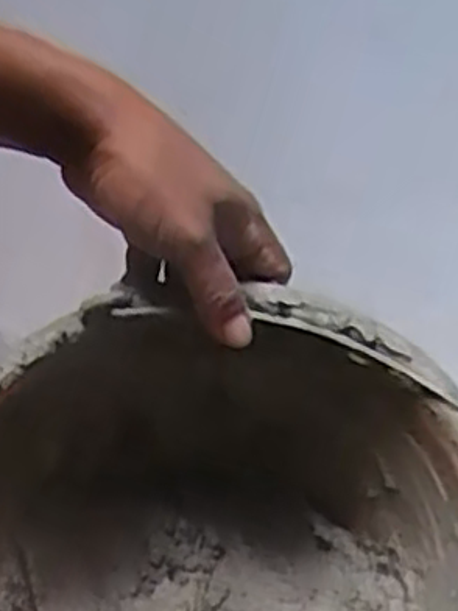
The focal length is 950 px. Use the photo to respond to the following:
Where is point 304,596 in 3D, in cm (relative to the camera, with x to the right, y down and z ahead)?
(4.6, 17.8, 56.3)

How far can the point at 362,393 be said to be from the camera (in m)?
0.543

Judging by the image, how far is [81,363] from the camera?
500 millimetres

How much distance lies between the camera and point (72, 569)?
57.6 cm

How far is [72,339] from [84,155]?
9.3cm

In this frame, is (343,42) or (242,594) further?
(343,42)

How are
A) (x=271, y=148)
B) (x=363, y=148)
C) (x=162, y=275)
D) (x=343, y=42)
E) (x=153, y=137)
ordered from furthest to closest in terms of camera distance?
(x=271, y=148) > (x=363, y=148) > (x=343, y=42) > (x=162, y=275) > (x=153, y=137)

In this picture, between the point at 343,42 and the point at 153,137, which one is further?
the point at 343,42

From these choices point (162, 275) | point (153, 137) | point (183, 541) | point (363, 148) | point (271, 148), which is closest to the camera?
point (153, 137)

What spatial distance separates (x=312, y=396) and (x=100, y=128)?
204 mm

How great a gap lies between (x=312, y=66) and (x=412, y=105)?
85 mm

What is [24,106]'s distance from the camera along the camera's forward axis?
43.4 cm

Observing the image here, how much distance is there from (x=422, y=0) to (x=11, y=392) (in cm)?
30.5

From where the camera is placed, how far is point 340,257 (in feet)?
3.237

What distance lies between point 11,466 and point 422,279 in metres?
0.538

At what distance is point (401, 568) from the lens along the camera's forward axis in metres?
0.530

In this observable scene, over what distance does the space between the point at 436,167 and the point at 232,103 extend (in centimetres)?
21.1

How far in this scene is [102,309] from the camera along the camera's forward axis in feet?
1.555

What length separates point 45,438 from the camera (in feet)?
1.727

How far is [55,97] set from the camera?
0.434m

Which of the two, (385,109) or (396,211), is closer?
(385,109)

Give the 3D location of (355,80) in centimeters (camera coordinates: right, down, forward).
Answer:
(9.4, -16.4, 72.4)

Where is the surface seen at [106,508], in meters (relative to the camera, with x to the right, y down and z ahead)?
(-0.076, 0.126, 0.576)
